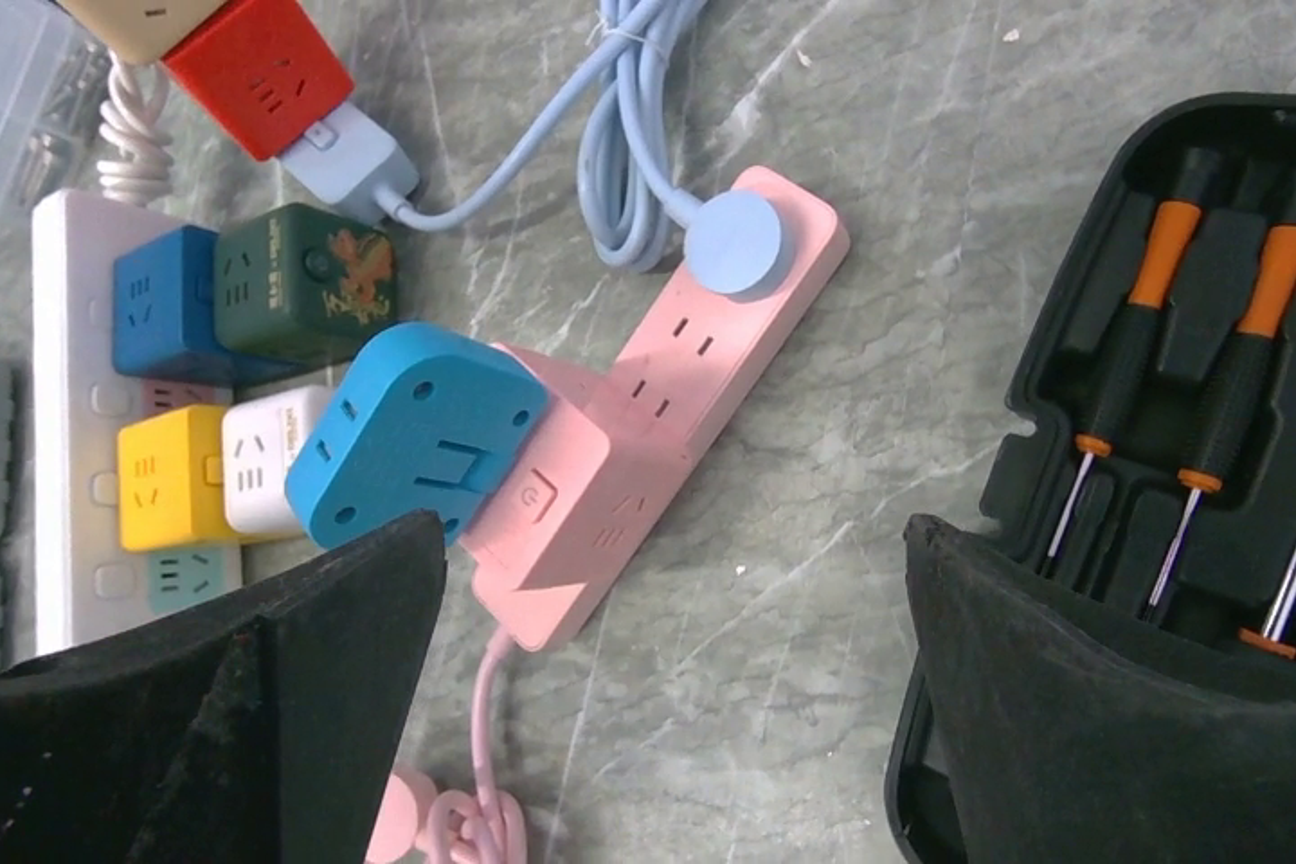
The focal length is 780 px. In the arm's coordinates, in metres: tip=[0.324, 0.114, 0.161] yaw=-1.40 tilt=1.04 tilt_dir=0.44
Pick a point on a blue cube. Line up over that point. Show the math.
Blue cube: pixel (170, 350)
Spot straight below the gripper: (861, 522)
Gap right in the image ≈ -0.286 m
Gap up in the image ≈ 0.076 m
Image right, in the arm's axes = (cos(yaw), sin(yaw)) = (cos(-1.40), sin(-1.40)) = (0.170, -0.985)
Image up, in the arm's axes = (-sin(yaw), cos(yaw)) = (0.985, 0.170)
Move = gap right · image right + gap up · image up = -0.286 · (0.170, -0.985) + 0.076 · (0.985, 0.170) = (0.026, 0.295) m
New position = tip + move = (0.324, 0.114) + (0.026, 0.295) = (0.350, 0.409) m
Length of the move = √(0.026² + 0.295²) = 0.296 m
Lined up already (within 0.02 m)? 0.296 ≥ 0.02, so no
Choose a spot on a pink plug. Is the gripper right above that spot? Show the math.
Pink plug: pixel (594, 423)
Spot straight below the gripper: (861, 522)
Gap right in the image ≈ -0.057 m
Gap up in the image ≈ 0.029 m
Image right, in the arm's axes = (cos(yaw), sin(yaw)) = (cos(-1.40), sin(-1.40)) = (0.170, -0.985)
Image up, in the arm's axes = (-sin(yaw), cos(yaw)) = (0.985, 0.170)
Move = gap right · image right + gap up · image up = -0.057 · (0.170, -0.985) + 0.029 · (0.985, 0.170) = (0.019, 0.061) m
New position = tip + move = (0.324, 0.114) + (0.019, 0.061) = (0.343, 0.175) m
Length of the move = √(0.019² + 0.061²) = 0.064 m
Lined up (within 0.02 m)? 0.064 ≥ 0.02, so no
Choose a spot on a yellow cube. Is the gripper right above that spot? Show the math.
Yellow cube: pixel (164, 445)
Spot straight below the gripper: (861, 522)
Gap right in the image ≈ -0.286 m
Gap up in the image ≈ 0.033 m
Image right, in the arm's axes = (cos(yaw), sin(yaw)) = (cos(-1.40), sin(-1.40)) = (0.170, -0.985)
Image up, in the arm's axes = (-sin(yaw), cos(yaw)) = (0.985, 0.170)
Move = gap right · image right + gap up · image up = -0.286 · (0.170, -0.985) + 0.033 · (0.985, 0.170) = (-0.016, 0.287) m
New position = tip + move = (0.324, 0.114) + (-0.016, 0.287) = (0.308, 0.401) m
Length of the move = √((-0.016)² + 0.287²) = 0.287 m
Lined up (within 0.02 m)? 0.287 ≥ 0.02, so no
